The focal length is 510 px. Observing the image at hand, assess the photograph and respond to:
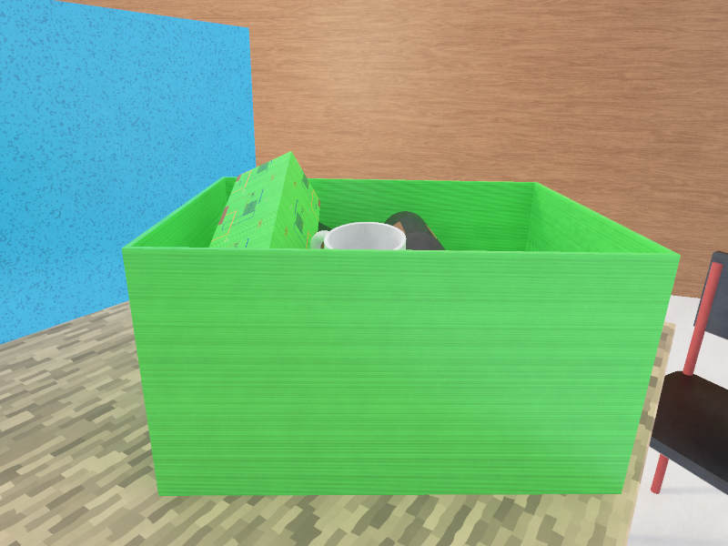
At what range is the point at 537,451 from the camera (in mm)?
425

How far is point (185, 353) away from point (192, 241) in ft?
0.50

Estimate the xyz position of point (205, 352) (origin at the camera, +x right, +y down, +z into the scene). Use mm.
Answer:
(-121, 60, 385)

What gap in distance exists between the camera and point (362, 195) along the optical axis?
2.114ft

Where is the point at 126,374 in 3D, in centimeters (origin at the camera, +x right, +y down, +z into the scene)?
(-28.5, 12.2, 60.8)

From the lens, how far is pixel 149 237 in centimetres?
39.3

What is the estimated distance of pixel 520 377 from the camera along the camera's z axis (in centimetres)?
40.0

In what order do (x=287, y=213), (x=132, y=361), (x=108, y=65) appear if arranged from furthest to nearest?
(x=108, y=65), (x=132, y=361), (x=287, y=213)

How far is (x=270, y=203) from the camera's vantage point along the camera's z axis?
0.46 metres

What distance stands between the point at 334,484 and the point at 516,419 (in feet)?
0.53

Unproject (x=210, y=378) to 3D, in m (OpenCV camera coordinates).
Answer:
(-0.119, 0.081, 0.392)

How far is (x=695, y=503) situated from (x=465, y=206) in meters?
1.64

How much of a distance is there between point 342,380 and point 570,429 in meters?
0.19

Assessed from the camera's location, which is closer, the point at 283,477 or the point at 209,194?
the point at 283,477

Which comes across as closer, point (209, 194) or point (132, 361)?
point (209, 194)

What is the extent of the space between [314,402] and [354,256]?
0.13 m

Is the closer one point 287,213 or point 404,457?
point 404,457

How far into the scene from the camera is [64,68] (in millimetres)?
812

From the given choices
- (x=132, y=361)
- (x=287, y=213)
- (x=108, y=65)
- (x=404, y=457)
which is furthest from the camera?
(x=108, y=65)

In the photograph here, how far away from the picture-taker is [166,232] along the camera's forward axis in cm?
42.9

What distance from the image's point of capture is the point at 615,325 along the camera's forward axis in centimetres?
38.6

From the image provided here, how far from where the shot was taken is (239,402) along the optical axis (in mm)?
401

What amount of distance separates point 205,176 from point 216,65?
0.749 ft
